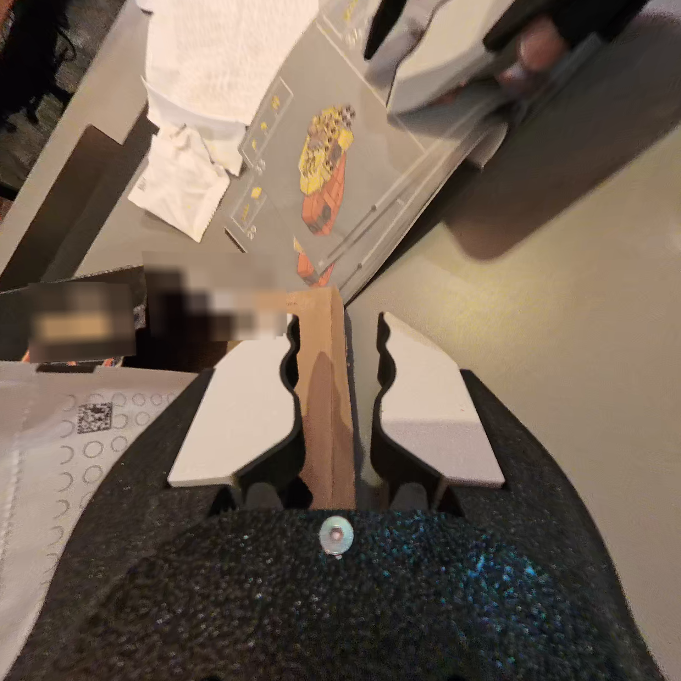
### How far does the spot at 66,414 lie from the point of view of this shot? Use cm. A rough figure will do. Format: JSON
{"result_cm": 10}

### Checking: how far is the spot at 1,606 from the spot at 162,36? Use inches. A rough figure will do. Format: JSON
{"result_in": 15}

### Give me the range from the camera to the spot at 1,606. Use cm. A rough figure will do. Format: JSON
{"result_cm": 9}

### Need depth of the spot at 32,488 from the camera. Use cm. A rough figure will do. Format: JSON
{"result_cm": 9}

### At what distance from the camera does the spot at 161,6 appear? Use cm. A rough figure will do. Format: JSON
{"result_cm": 24}

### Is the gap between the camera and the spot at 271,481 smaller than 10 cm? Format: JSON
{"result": true}

